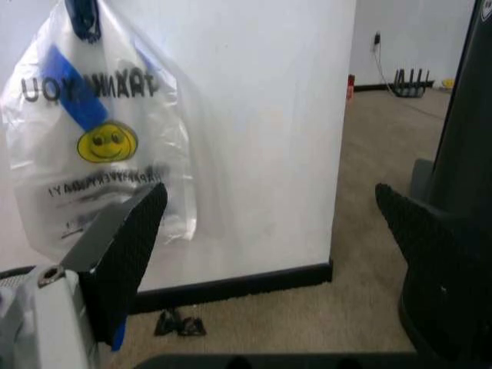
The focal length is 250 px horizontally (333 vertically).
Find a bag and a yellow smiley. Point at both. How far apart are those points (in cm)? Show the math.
Bag: pixel (94, 127), depth: about 47.4 cm
Yellow smiley: pixel (110, 142), depth: about 49.6 cm
Difference across the image: about 2.6 cm
Depth difference = 49.6 - 47.4 = 2.2 cm
Straight-line distance = sqrt(difference across the image^2 + depth difference^2) = sqrt(2.6^2 + 2.2^2) = 3.4 cm
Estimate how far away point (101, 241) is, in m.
0.08
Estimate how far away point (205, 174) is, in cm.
55.8
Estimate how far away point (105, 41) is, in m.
0.44
